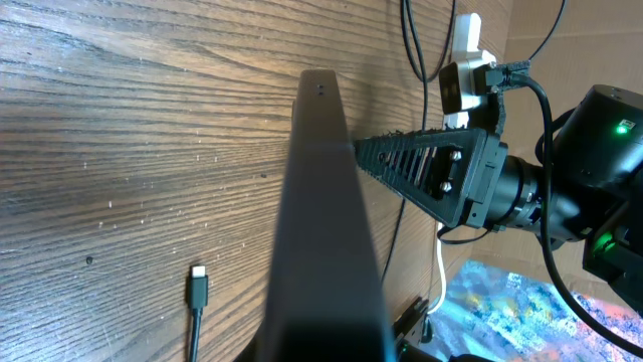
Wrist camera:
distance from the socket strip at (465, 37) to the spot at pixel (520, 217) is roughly 34.8cm
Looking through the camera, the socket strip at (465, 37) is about 49.6cm away.
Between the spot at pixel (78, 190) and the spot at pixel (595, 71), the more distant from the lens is the spot at pixel (595, 71).
